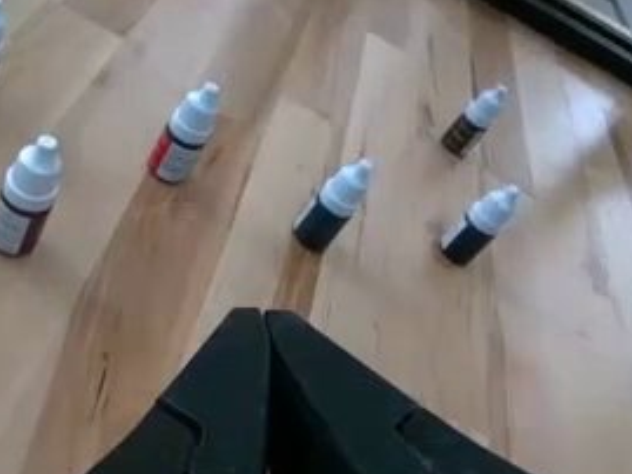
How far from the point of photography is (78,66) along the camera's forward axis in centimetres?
34.9

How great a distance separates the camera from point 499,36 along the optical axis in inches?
26.68

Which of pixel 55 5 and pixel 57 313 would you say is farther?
pixel 55 5

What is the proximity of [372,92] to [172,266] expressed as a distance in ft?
0.766

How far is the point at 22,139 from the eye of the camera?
298mm

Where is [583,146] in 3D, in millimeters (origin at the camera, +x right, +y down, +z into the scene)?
(195, -67, 595)

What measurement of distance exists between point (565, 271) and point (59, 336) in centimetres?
30.3

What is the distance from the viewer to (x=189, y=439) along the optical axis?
6.6 centimetres

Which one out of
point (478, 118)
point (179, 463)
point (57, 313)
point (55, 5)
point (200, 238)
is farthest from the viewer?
point (478, 118)

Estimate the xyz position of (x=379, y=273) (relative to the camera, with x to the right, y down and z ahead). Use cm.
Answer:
(2.8, 1.7, 36.2)

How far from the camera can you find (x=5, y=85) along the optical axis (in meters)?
0.314

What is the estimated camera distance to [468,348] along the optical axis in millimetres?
359

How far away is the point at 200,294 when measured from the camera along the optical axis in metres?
0.293

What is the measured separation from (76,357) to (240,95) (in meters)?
0.202

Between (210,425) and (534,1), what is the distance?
2.397 ft

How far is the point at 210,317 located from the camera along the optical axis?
287 millimetres

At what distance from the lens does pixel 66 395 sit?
0.764 feet

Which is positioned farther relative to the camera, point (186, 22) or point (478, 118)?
point (478, 118)

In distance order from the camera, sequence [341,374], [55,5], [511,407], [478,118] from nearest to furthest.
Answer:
[341,374] < [511,407] < [55,5] < [478,118]

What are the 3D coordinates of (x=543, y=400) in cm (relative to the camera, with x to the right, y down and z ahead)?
(10.1, 7.3, 36.2)

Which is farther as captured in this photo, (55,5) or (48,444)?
(55,5)

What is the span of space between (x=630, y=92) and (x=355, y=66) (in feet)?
1.186

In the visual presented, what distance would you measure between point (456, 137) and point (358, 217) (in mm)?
125
